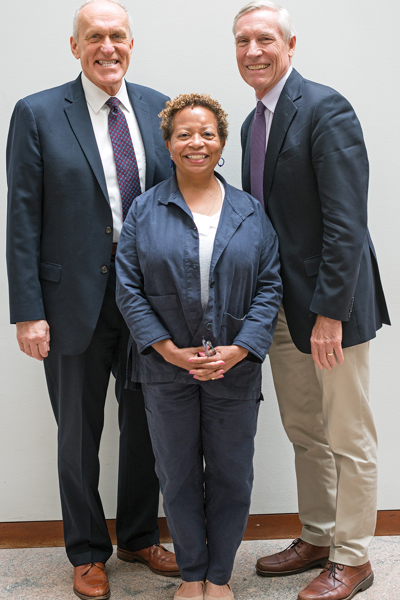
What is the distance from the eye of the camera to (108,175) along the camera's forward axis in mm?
2052

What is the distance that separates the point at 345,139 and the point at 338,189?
6.5 inches

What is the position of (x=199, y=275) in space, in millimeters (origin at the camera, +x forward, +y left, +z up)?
(1857, 1, 79)

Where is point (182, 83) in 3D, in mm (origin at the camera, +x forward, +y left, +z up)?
(2395, 74, 893)

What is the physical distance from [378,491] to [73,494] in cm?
135

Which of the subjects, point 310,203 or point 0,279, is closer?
point 310,203

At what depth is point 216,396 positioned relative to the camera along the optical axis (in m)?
1.91

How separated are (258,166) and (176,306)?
0.59 meters

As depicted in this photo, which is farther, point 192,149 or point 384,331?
point 384,331

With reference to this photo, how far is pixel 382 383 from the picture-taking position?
2555 millimetres

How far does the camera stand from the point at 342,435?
204 centimetres

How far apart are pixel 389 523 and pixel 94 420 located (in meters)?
1.41

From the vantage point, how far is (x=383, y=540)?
2.52 meters

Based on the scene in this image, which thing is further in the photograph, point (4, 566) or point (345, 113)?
point (4, 566)

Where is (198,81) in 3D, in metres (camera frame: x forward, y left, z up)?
(2.39, 0.01, 0.90)

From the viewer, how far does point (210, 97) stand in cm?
233

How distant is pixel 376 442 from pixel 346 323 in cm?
51

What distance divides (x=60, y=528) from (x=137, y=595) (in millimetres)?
578

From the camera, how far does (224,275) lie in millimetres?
1861

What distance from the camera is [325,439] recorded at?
7.39 feet

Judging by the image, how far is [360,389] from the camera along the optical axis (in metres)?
2.02
